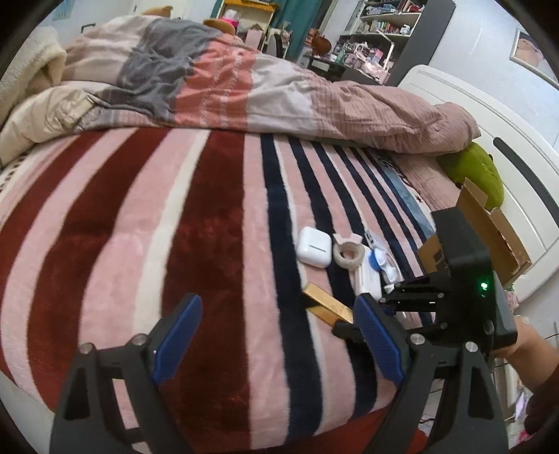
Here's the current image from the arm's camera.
**What is the direct line distance between point x=164, y=358 and point x=292, y=95? I need it in centimetres. Leave out the unit.**
51.3

**Locate the bunched duvet with one point.**
x=245, y=91

